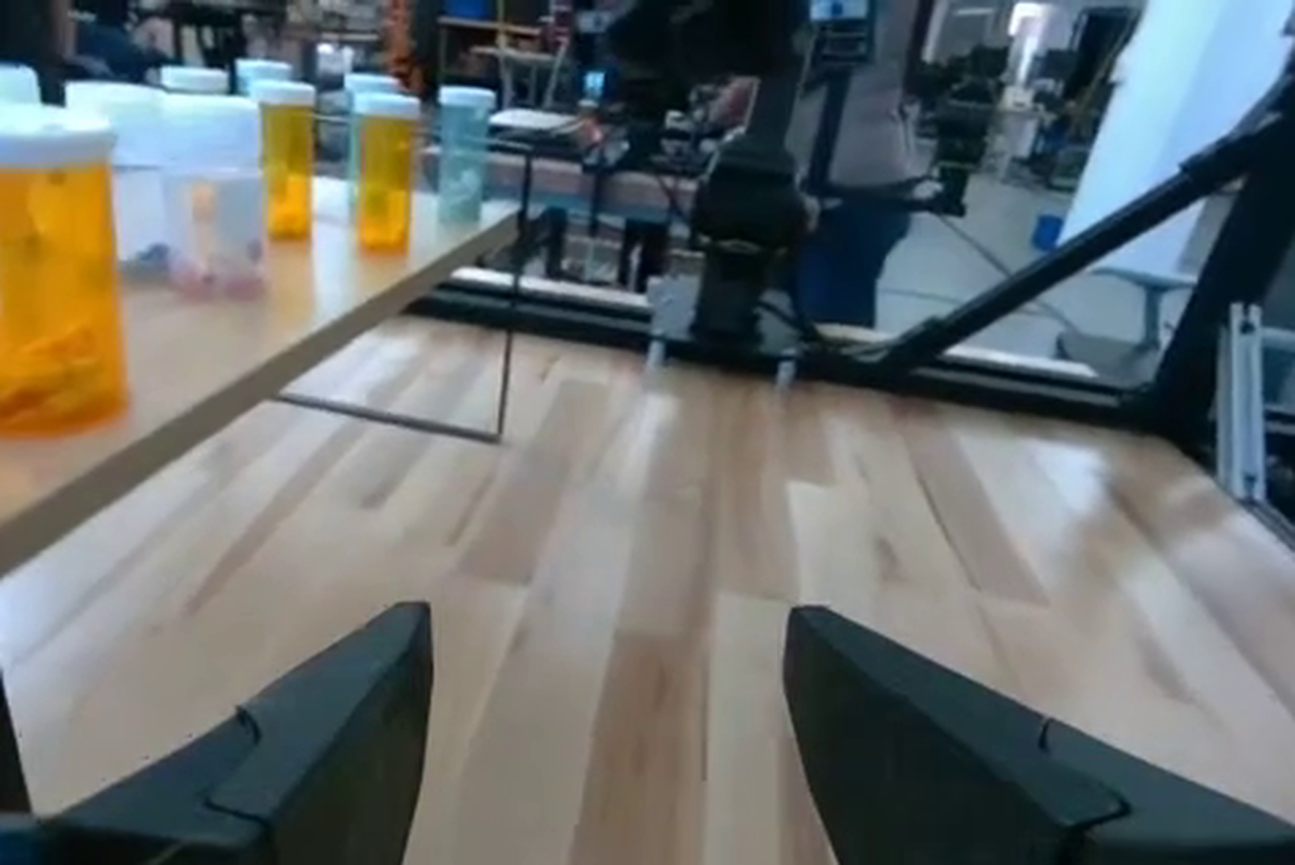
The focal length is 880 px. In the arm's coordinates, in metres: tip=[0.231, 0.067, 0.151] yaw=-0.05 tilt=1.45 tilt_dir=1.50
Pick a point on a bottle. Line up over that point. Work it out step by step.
Bottle: pixel (1, 166)
Spot straight below the gripper: below the image
Offset right in the image ≈ -0.119 m
Offset up in the image ≈ 0.089 m
Image right, in the arm's axes = (cos(yaw), sin(yaw)) = (cos(-0.05), sin(-0.05)) = (0.999, -0.050)
Image up, in the arm's axes = (-sin(yaw), cos(yaw)) = (0.050, 0.999)
Move = offset right * image right + offset up * image up = -0.119 * (0.999, -0.050) + 0.089 * (0.050, 0.999) = (-0.114, 0.095) m
New position = tip + move = (0.231, 0.067) + (-0.114, 0.095) = (0.117, 0.162) m
Length of the move = sqrt((-0.114)^2 + 0.095^2) = 0.148 m
Lined up before the move (within 0.02 m)? 0.148 >= 0.02, so no
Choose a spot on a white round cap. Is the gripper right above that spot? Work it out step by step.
White round cap: pixel (283, 93)
Spot straight below the gripper: below the image
Offset right in the image ≈ -0.123 m
Offset up in the image ≈ 0.307 m
Image right, in the arm's axes = (cos(yaw), sin(yaw)) = (cos(-0.05), sin(-0.05)) = (0.999, -0.050)
Image up, in the arm's axes = (-sin(yaw), cos(yaw)) = (0.050, 0.999)
Move = offset right * image right + offset up * image up = -0.123 * (0.999, -0.050) + 0.307 * (0.050, 0.999) = (-0.108, 0.313) m
New position = tip + move = (0.231, 0.067) + (-0.108, 0.313) = (0.123, 0.380) m
Length of the move = sqrt((-0.108)^2 + 0.313^2) = 0.331 m
Lined up (within 0.02 m)? 0.331 >= 0.02, so no
